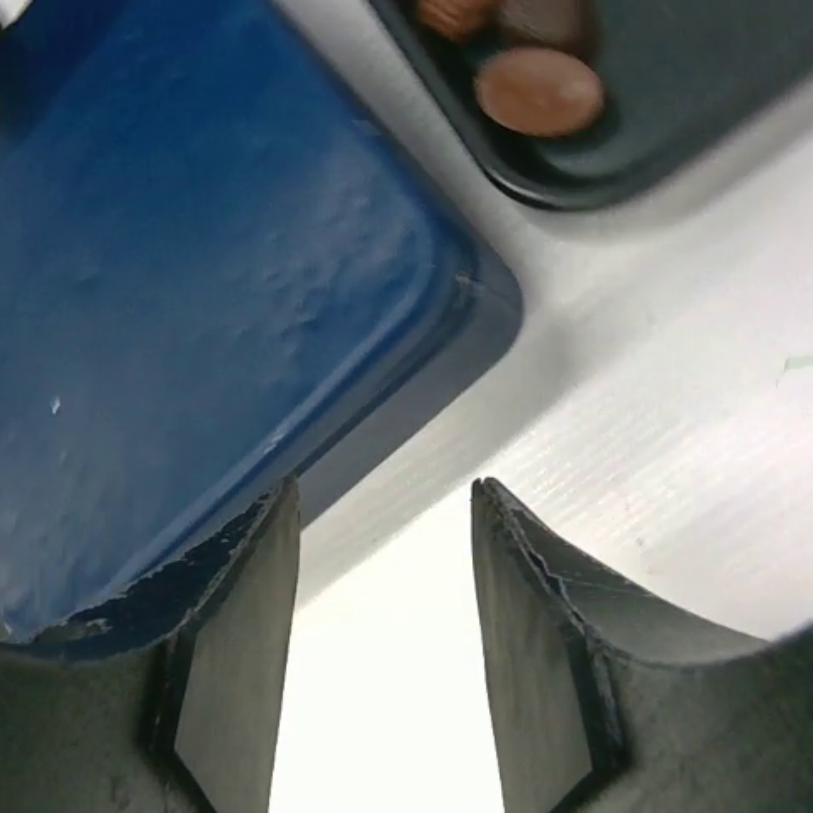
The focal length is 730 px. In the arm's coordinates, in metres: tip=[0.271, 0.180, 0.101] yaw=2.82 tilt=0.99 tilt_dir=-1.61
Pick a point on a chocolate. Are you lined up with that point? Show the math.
Chocolate: at (536, 88)
Spot straight below the gripper: (503, 473)
Gap right in the picture ≈ 0.015 m
Gap up in the picture ≈ 0.118 m
Picture right, in the arm's axes = (cos(yaw), sin(yaw)) = (cos(2.82), sin(2.82)) = (-0.949, 0.316)
Picture up, in the arm's axes = (-sin(yaw), cos(yaw)) = (-0.316, -0.949)
Move = gap right · picture right + gap up · picture up = 0.015 · (-0.949, 0.316) + 0.118 · (-0.316, -0.949) = (-0.052, -0.107) m
Target = tip + move = (0.271, 0.180) + (-0.052, -0.107) = (0.219, 0.073) m
Length of the move = √((-0.052)² + (-0.107)²) = 0.119 m
Lined up (within 0.02 m)? 0.119 ≥ 0.02, so no
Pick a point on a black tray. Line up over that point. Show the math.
Black tray: at (702, 60)
Spot straight below the gripper: (503, 473)
Gap right in the picture ≈ 0.062 m
Gap up in the picture ≈ 0.126 m
Picture right, in the arm's axes = (cos(yaw), sin(yaw)) = (cos(2.82), sin(2.82)) = (-0.949, 0.316)
Picture up, in the arm's axes = (-sin(yaw), cos(yaw)) = (-0.316, -0.949)
Move = gap right · picture right + gap up · picture up = 0.062 · (-0.949, 0.316) + 0.126 · (-0.316, -0.949) = (-0.099, -0.100) m
Target = tip + move = (0.271, 0.180) + (-0.099, -0.100) = (0.172, 0.080) m
Length of the move = √((-0.099)² + (-0.100)²) = 0.141 m
Already lined up (within 0.02 m)? 0.141 ≥ 0.02, so no
